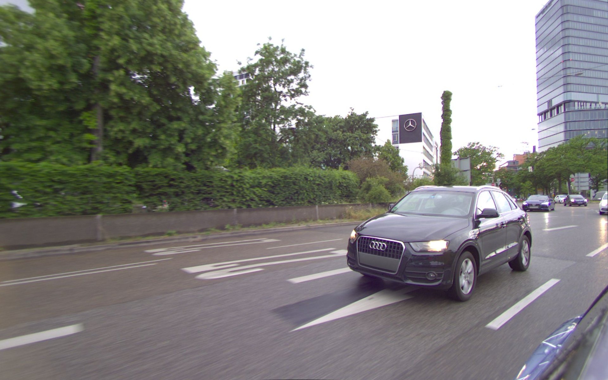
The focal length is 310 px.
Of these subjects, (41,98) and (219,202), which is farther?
(219,202)

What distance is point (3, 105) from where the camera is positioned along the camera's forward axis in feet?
35.0

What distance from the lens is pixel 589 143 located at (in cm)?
6177

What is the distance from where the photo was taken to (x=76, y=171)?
10.1m

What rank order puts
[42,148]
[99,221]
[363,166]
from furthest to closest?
[363,166] > [42,148] > [99,221]

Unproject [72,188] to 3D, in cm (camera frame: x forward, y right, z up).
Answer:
(1014, -733, -6)

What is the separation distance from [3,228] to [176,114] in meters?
6.89

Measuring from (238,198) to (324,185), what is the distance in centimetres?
666

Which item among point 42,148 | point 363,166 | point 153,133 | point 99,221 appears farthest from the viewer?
point 363,166

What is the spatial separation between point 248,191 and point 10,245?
829cm

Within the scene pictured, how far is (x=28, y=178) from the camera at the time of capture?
941 cm

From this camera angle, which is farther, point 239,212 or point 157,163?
point 239,212

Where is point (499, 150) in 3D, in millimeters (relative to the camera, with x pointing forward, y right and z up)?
(76827, 48851, 8477)

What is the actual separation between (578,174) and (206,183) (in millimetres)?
70229

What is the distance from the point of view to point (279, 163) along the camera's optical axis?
1931cm

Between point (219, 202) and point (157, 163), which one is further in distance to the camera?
point (219, 202)

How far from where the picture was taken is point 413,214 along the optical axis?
5.07 meters

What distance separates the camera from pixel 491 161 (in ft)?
250

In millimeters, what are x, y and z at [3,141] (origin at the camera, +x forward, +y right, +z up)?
(10835, -10229, 1508)

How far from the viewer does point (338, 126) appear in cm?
4155

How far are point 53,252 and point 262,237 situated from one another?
6.03 m

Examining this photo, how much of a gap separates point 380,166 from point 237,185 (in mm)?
14982

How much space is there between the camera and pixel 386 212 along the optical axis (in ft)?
18.4
